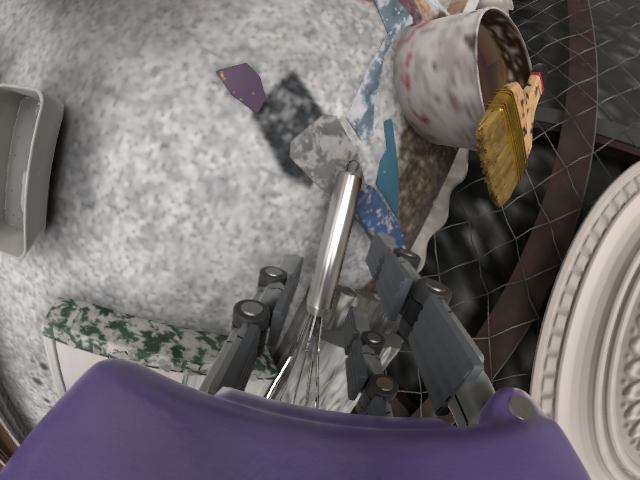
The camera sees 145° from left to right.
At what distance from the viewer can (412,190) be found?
0.811 ft

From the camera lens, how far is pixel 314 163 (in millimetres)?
188

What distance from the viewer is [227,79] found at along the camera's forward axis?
0.443 ft

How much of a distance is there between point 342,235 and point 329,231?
0.40 inches

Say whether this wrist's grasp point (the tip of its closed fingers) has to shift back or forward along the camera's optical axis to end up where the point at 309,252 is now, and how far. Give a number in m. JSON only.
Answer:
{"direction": "forward", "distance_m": 0.075}

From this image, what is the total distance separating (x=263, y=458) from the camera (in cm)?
2.0

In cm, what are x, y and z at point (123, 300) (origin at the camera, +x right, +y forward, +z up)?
(-15.7, 15.6, -4.8)

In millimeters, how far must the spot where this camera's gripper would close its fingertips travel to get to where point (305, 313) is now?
94

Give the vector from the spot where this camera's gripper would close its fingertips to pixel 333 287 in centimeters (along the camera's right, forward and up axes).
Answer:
(0.5, 4.4, -0.5)

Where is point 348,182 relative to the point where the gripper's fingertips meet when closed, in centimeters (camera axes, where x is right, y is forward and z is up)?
(1.6, 4.0, 7.3)

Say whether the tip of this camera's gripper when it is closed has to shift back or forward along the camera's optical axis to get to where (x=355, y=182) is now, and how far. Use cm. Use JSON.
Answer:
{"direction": "forward", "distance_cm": 4.1}

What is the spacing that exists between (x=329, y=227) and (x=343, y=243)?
16 millimetres

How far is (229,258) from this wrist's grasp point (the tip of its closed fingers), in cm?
8.8

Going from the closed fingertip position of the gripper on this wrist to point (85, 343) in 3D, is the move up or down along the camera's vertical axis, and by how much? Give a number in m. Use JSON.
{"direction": "down", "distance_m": 0.043}

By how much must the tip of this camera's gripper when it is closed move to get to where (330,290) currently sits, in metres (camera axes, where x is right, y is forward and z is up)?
(0.003, 0.043, -0.007)

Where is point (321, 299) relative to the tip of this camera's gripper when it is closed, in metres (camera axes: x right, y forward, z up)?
(-0.004, 0.042, -0.014)

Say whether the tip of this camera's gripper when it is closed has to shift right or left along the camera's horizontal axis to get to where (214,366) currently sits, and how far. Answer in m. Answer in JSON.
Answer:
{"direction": "left", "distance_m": 0.038}

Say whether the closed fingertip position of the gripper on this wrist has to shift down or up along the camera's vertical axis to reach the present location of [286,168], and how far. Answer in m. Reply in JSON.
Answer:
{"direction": "up", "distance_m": 0.083}

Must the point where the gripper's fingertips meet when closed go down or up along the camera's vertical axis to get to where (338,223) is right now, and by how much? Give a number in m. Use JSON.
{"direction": "up", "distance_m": 0.042}

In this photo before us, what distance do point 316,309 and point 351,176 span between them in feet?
0.339
